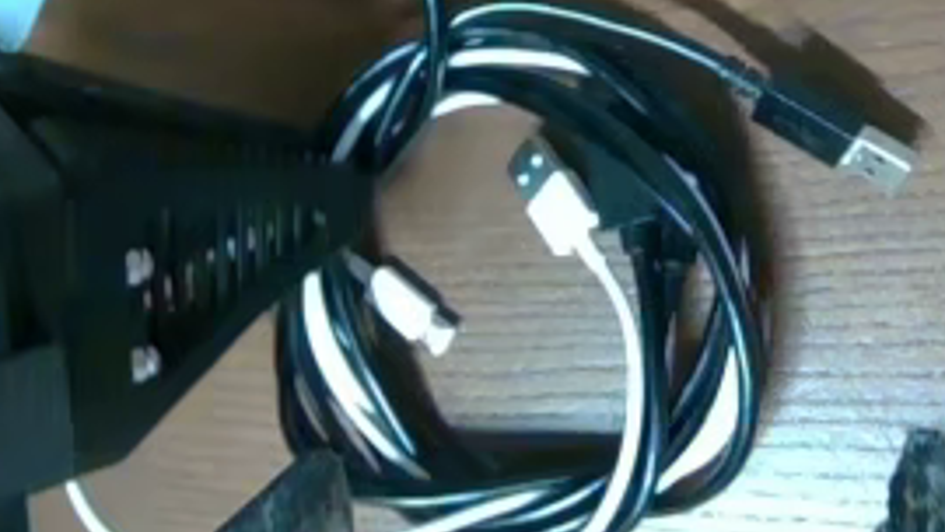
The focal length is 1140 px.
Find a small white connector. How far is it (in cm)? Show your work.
Pixel: (561, 211)
Edges: (522, 144), (583, 246)
Apparent size = sqrt((583 - 522)^2 + (246 - 144)^2) = 119 px
Physical size: about 2.7 cm
Depth = focal length * physical size / apparent size = 1140 * 2.7 / 119 = 25.9 cm
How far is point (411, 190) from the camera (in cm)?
27.2
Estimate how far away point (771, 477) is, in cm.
24.2
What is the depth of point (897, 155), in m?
0.231
